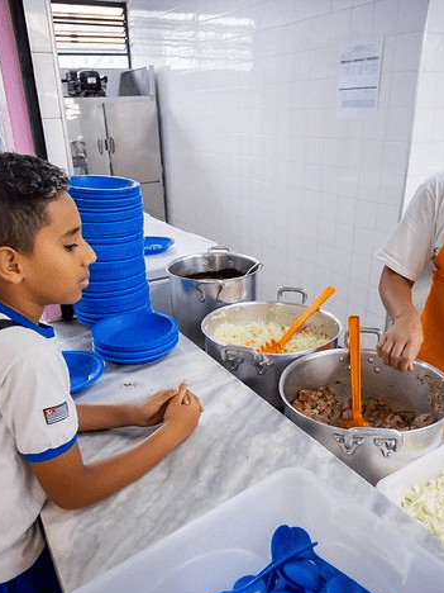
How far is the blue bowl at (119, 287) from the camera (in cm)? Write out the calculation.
Edges: (82, 292), (147, 281)
True size across the line of sight ≈ 24.7 cm
Apparent size = √((147 − 82)² + (292 − 281)²) = 66 px
Focal length ≈ 460 px
Distance = focal length × true size ÷ apparent size = 460 × 24.7 ÷ 66 = 172.2 cm
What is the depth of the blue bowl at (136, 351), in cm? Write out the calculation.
Edges: (93, 350), (179, 340)
True size across the line of sight ≈ 29.1 cm
Apparent size = √((179 − 93)² + (350 − 340)²) = 87 px
Distance = focal length × true size ÷ apparent size = 460 × 29.1 ÷ 87 = 153.9 cm
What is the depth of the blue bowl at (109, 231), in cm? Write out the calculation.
Edges: (82, 233), (143, 228)
True size across the line of sight ≈ 21.7 cm
Apparent size = √((143 − 82)² + (233 − 228)²) = 61 px
Distance = focal length × true size ÷ apparent size = 460 × 21.7 ÷ 61 = 163.6 cm
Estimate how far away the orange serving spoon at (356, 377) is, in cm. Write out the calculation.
Edges: (356, 314), (359, 427)
True size across the line of sight ≈ 32.1 cm
Apparent size = √((359 − 356)² + (427 − 314)²) = 113 px
Distance = focal length × true size ÷ apparent size = 460 × 32.1 ÷ 113 = 130.7 cm
